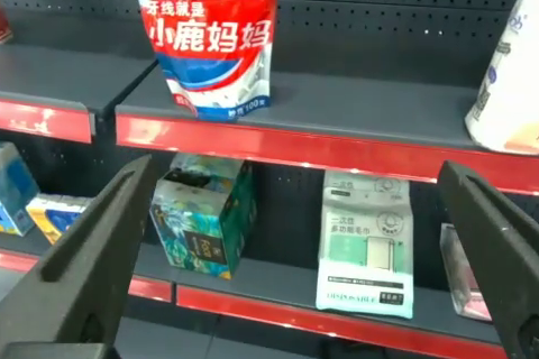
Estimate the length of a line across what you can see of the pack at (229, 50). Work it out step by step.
Physical size ≈ 12.3 cm
Edges: (154, 50), (271, 50)
Size in pixels = 271 - 154 = 117 px
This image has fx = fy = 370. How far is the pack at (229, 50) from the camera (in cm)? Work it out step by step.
Depth = focal length * physical size / size in pixels = 370 * 12.3 / 117 = 38.9 cm
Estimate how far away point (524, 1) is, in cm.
31.1
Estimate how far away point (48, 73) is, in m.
0.484
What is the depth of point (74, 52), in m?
0.534
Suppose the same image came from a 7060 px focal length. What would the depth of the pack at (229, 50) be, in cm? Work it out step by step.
Depth = focal length * physical size / size in pixels = 7060 * 12.3 / 117 = 742.2 cm
